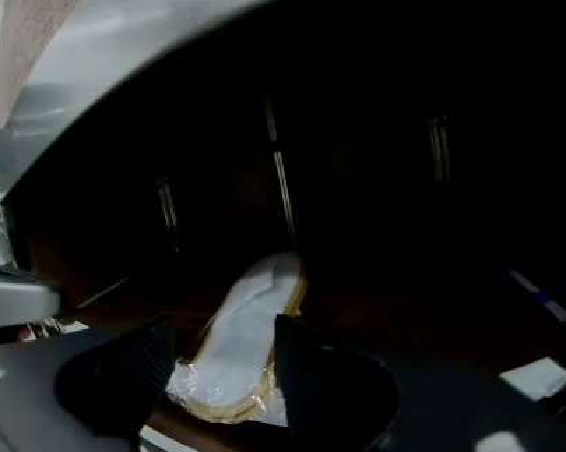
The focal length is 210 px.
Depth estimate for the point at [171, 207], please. 0.570 m
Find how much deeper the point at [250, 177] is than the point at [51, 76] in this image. 0.440 m
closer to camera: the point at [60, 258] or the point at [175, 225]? the point at [60, 258]
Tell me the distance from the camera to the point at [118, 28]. 0.054 m
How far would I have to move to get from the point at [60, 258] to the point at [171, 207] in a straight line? 0.345 m
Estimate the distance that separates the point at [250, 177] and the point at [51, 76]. 0.445 m
